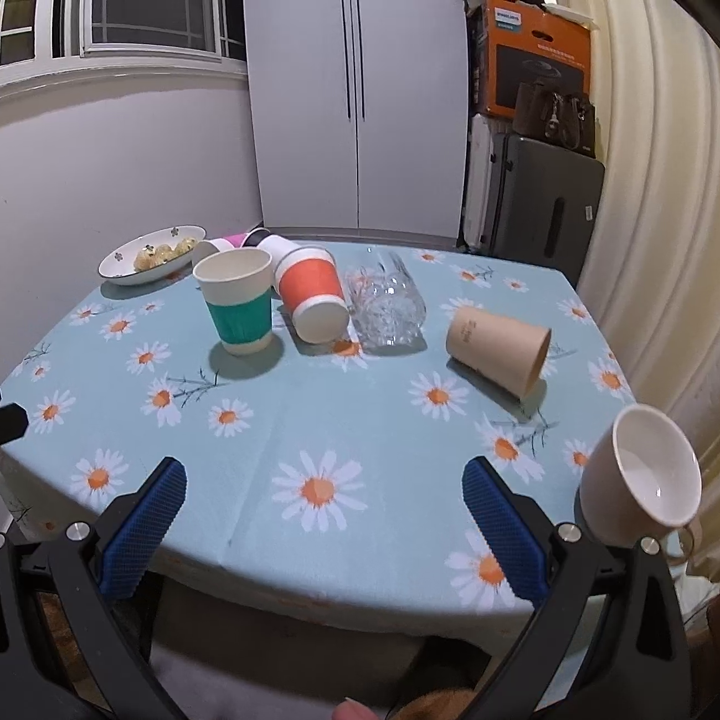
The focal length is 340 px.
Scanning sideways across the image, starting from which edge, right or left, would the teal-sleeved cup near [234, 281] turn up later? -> right
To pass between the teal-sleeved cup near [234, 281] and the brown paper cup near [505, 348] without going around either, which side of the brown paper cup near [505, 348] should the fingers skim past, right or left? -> left
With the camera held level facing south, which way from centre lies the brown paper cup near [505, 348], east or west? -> west
